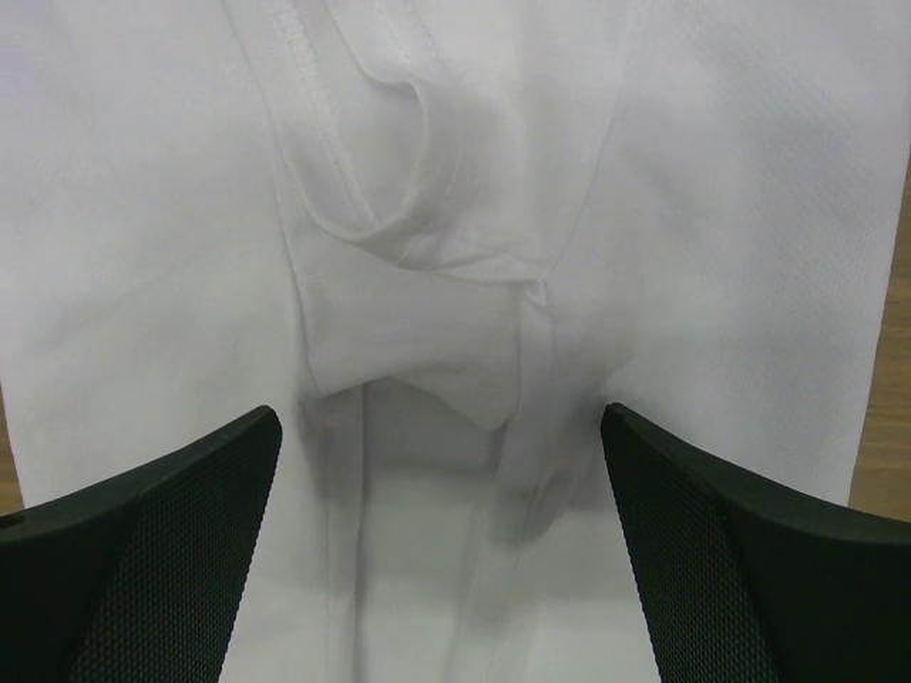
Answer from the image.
<question>What about the white t-shirt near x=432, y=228, within 3 inches of the jaw tips?</question>
<answer>Yes.</answer>
